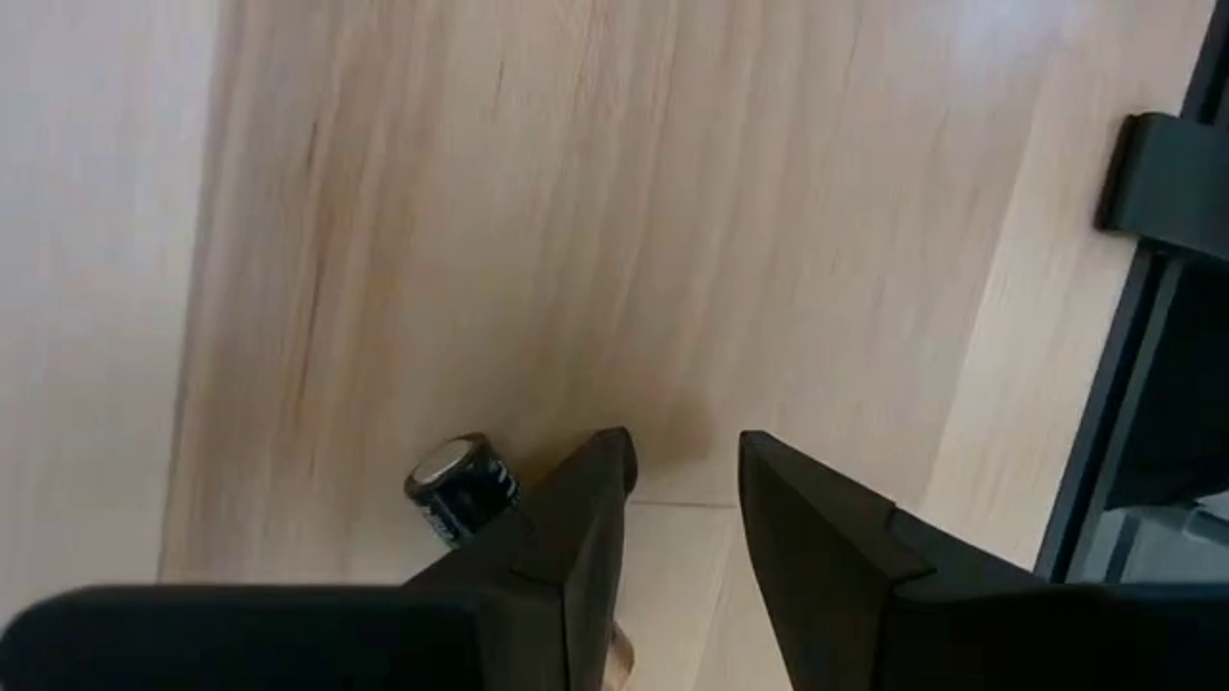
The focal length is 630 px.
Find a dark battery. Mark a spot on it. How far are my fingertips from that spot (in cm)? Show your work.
Where the fingertips would meet: at (677, 461), depth ≈ 11.0 cm
Dark battery: at (457, 486), depth ≈ 9.4 cm
Forward = object depth − fingertip depth = 9.4 − 11.0 = -1.6 cm
Right of the fingertips ≈ -3.4 cm
Down from the fingertips ≈ 0.1 cm
Distance = √(forward² + right² + down²) = √((-1.6)² + (-3.4)² + 0.1²) = 3.8 cm
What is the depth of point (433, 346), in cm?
9.4
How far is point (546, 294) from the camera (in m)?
0.098
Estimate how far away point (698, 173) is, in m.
0.102
